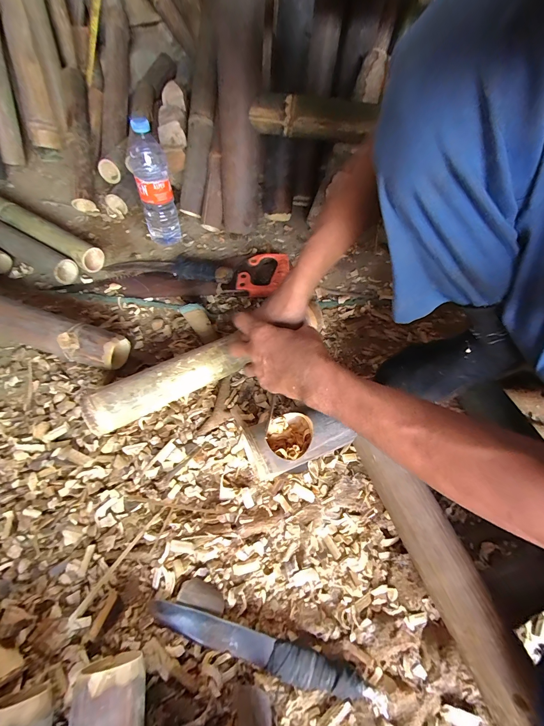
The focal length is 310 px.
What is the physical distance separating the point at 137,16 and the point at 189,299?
1065 mm

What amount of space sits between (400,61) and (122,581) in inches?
22.76

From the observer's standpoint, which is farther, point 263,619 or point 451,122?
point 263,619

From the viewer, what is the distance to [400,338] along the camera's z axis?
24.13 inches

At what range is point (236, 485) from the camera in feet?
1.505

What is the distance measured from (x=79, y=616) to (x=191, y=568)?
13.5cm

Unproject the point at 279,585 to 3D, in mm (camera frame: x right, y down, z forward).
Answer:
(10, 290, 399)

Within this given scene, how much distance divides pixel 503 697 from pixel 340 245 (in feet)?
1.694

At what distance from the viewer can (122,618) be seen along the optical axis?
1.238 feet

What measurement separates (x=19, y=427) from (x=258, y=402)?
391 millimetres

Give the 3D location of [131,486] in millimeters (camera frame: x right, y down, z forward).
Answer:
(-205, 181, 447)

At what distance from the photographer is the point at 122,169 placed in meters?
0.741

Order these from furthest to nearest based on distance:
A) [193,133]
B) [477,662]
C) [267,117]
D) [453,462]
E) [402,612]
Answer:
[193,133] → [267,117] → [402,612] → [477,662] → [453,462]

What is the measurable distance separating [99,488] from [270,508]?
249mm

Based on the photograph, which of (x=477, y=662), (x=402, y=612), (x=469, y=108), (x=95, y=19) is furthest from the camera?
(x=95, y=19)

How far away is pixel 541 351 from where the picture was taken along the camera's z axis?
1.087 feet

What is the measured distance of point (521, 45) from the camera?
143 millimetres

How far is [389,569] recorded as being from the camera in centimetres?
41.2

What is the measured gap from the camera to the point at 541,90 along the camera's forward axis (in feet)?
0.495

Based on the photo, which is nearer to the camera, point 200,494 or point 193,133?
point 200,494

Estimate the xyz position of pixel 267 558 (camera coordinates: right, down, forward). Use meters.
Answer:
(-0.006, 0.264, 0.413)

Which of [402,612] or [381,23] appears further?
[381,23]

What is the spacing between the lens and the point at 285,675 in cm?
34.6
